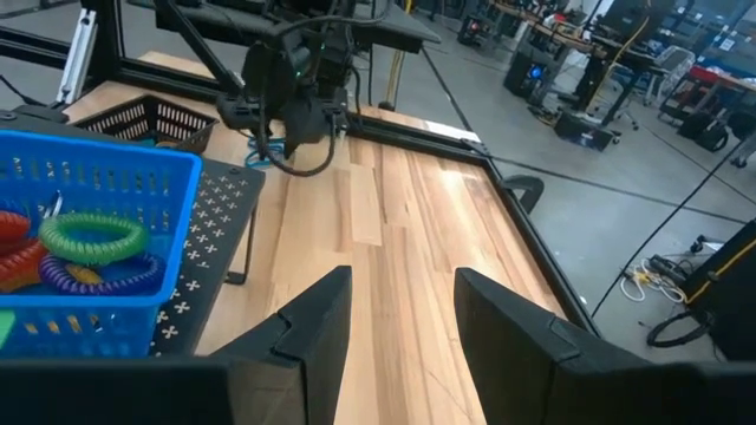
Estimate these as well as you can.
the blue bin at 126,181 axial distance ahead of gripper (meters) = 0.120
